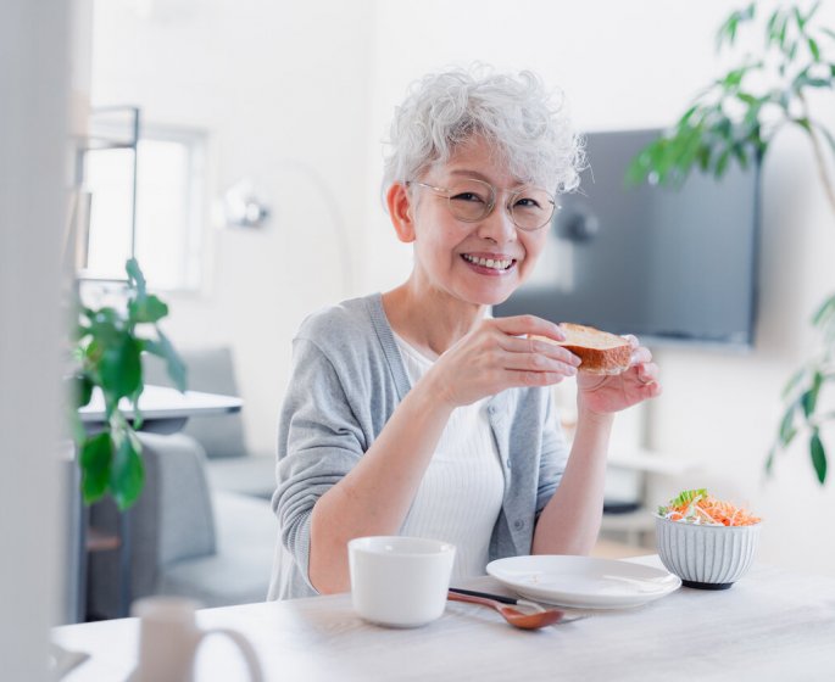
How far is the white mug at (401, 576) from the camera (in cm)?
105.2
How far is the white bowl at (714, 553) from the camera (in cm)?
130.3
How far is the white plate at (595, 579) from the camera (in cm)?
126.1
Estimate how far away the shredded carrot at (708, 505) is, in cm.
134.1
